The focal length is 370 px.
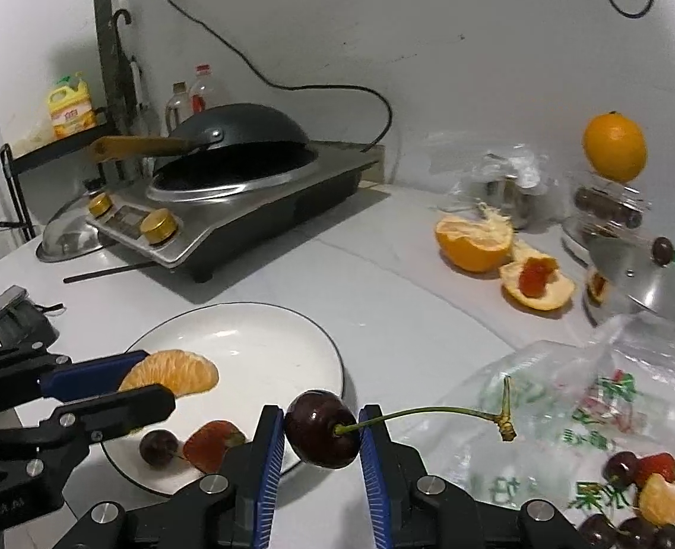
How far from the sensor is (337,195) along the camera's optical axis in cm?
56.5

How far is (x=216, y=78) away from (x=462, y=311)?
0.776 metres

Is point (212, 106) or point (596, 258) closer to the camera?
point (596, 258)

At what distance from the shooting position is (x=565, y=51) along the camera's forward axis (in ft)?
1.372

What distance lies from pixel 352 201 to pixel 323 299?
29.4 cm

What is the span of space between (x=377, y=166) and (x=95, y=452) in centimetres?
65.7

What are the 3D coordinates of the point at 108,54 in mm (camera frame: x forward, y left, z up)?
(845, 705, 734)

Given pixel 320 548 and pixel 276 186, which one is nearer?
pixel 320 548

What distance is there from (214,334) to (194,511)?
0.837 feet

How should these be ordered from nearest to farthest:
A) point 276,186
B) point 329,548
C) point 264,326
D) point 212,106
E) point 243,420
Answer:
point 329,548, point 243,420, point 264,326, point 276,186, point 212,106

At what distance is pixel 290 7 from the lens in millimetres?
617

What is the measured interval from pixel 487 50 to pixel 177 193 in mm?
533

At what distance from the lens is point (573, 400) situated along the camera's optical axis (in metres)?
0.195

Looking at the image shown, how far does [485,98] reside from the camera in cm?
53.6

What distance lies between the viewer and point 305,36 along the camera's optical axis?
64.1 centimetres

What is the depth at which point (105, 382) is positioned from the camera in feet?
0.470

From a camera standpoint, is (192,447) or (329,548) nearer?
(329,548)

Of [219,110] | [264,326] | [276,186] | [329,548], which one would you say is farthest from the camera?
[219,110]

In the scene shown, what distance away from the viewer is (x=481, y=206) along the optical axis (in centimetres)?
42.7

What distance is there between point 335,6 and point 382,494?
30.28 inches

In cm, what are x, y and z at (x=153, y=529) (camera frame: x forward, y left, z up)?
(5.7, 4.0, -5.4)

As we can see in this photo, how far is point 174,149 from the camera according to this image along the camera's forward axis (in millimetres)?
456

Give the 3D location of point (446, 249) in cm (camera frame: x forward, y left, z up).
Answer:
(41.2, -12.6, 3.0)
